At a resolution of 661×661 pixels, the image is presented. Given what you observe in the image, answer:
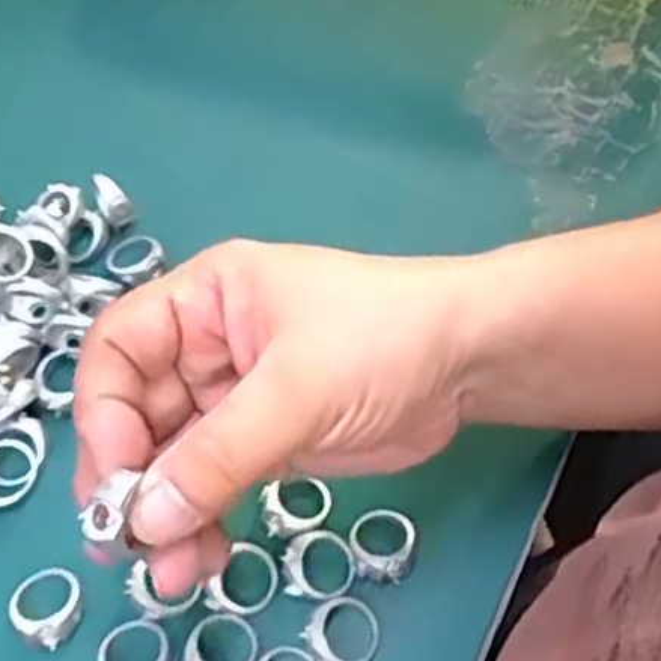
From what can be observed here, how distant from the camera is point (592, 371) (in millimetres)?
276

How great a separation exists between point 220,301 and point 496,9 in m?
0.276

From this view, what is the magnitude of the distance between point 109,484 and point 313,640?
9.6 centimetres

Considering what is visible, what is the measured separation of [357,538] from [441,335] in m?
0.095

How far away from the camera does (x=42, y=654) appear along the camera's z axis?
0.987ft

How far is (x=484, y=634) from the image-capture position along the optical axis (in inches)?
12.15

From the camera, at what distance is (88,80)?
43.6cm

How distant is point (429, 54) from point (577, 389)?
0.214 metres

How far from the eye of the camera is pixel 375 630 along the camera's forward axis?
304 millimetres

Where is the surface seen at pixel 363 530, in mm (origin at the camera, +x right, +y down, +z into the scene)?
(12, 65, 319)

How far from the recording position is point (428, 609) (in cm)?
31.2

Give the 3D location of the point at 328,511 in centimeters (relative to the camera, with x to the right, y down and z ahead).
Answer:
(0.0, 5.9, 32.1)

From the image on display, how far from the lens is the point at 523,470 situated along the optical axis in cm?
34.1

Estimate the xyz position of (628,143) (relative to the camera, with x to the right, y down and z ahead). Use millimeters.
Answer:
(135, -85, 411)

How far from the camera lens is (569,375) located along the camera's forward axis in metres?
0.275

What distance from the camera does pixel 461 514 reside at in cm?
33.1
